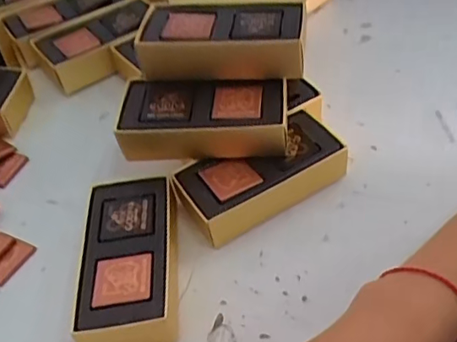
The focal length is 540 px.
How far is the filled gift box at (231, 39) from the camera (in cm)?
38.4
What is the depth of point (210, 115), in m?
0.363
